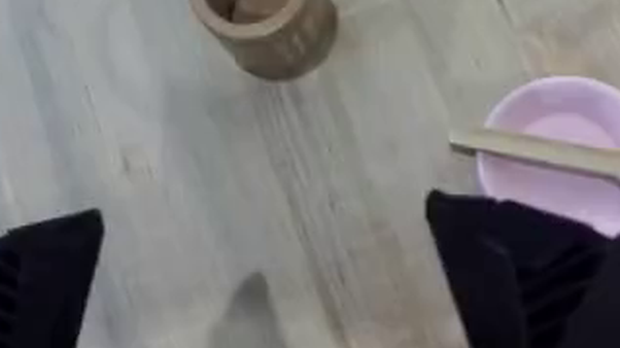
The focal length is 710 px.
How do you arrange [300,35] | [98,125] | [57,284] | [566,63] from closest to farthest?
[57,284], [300,35], [566,63], [98,125]

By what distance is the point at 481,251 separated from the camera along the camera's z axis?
5.87 inches

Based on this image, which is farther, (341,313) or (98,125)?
(98,125)

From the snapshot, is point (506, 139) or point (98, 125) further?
point (98, 125)

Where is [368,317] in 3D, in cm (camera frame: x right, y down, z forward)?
(2.7, 6.9, 34.6)

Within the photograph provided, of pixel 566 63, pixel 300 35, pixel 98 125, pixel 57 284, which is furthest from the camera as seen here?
pixel 98 125

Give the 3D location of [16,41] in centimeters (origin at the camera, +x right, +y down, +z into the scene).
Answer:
(-16.6, -7.5, 38.8)

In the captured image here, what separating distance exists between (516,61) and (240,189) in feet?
0.49

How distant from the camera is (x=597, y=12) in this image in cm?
35.0

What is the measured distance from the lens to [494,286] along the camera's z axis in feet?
0.47

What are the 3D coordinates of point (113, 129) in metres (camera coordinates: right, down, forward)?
(-0.105, -0.024, 0.374)

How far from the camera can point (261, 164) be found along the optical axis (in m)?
0.36

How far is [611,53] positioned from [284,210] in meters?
0.17

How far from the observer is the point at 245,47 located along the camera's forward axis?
0.32 meters

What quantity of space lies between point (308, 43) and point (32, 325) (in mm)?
226

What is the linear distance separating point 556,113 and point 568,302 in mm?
230

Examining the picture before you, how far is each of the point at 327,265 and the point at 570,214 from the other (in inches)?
4.49

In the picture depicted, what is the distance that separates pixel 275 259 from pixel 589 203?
0.487ft

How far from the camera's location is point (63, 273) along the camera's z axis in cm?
15.9

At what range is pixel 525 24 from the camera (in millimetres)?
353

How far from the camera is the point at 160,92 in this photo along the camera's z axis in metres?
0.37

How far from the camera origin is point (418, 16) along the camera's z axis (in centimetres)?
36.1
